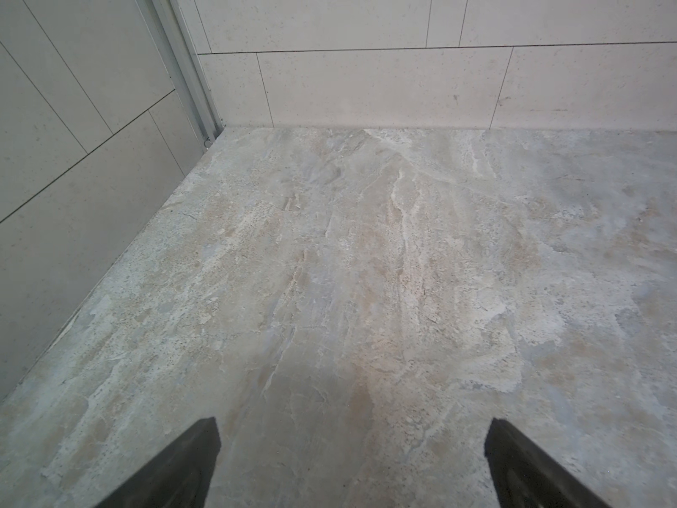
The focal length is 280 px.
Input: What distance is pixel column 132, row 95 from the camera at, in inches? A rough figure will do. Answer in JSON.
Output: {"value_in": 13}
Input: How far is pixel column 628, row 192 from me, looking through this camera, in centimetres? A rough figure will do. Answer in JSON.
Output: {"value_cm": 25}
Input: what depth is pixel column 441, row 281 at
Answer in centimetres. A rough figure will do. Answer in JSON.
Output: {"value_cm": 21}
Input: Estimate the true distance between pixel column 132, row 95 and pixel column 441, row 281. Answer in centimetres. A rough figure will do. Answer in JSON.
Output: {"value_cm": 37}
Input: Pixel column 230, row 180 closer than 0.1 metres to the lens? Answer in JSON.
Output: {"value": false}
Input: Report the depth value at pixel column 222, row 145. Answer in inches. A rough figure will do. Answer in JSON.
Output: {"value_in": 16}
